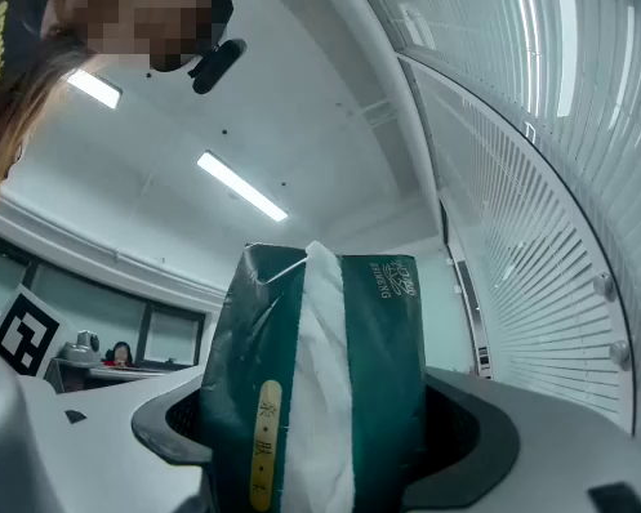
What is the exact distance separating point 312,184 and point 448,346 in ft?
8.965

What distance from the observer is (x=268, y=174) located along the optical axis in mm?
2606

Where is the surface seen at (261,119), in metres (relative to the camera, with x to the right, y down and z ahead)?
(-0.674, -1.594, 1.948)

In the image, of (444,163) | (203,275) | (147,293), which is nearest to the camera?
(444,163)

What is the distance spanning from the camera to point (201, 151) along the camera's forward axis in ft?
6.871

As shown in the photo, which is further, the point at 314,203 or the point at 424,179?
the point at 314,203

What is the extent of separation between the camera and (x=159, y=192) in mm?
2319

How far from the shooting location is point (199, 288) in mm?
2395

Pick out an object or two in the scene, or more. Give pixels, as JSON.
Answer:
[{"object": "packet", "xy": [374, 375]}]

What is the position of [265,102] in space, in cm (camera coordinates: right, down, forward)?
(-59.6, -169.9, 179.0)

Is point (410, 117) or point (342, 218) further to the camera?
point (342, 218)

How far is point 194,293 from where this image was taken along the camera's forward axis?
252.5 cm

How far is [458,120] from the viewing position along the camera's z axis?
0.592 meters

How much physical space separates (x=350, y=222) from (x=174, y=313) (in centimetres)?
327.9

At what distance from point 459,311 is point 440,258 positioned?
0.673 metres

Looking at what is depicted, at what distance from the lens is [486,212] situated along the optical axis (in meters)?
0.704

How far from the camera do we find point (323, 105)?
188.2 centimetres

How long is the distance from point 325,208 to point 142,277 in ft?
9.721
